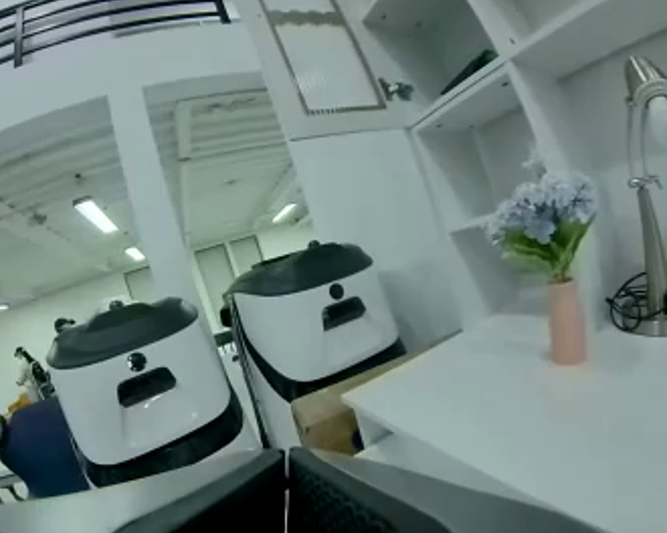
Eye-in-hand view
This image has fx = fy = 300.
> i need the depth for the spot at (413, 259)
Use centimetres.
~118.5 centimetres
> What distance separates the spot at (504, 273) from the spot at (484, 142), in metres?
~0.346 metres
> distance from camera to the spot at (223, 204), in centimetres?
~435.1 centimetres
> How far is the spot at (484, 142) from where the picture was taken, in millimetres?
~768 millimetres
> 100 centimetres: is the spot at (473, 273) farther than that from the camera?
No
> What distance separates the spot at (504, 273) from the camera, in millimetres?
~766 millimetres
